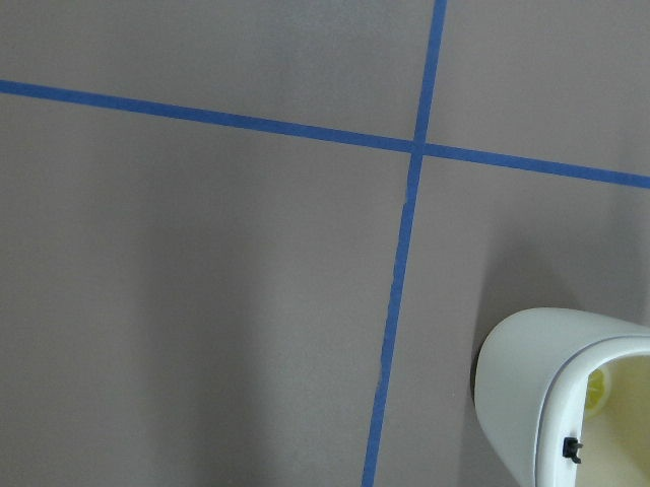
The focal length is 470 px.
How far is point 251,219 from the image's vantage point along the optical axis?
1.255 feet

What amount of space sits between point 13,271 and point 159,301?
0.119m

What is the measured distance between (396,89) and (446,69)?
0.145 ft

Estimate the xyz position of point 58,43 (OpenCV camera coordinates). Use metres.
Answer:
(-0.212, -0.157, 0.370)

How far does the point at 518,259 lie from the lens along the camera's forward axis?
1.287 feet

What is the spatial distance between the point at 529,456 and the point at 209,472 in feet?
0.830

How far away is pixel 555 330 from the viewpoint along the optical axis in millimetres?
311

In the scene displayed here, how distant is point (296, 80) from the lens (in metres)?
0.378

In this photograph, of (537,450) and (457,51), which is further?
(457,51)

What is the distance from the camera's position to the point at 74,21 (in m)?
0.370

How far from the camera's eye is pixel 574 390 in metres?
0.263

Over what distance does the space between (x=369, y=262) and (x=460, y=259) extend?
3.00 inches

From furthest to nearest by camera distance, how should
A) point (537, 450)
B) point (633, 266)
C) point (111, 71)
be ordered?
1. point (633, 266)
2. point (111, 71)
3. point (537, 450)

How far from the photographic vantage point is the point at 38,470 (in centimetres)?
38.4

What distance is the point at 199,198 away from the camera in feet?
1.246

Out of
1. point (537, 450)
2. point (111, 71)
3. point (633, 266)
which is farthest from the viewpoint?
point (633, 266)

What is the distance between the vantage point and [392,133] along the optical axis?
383 millimetres

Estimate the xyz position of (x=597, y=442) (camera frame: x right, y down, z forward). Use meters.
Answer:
(0.217, 0.161, 0.374)

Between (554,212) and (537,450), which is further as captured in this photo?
(554,212)

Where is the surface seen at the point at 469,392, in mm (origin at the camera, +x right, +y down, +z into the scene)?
(121, 127, 396)

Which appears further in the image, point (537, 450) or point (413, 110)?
point (413, 110)

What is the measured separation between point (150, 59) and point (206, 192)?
0.373 feet
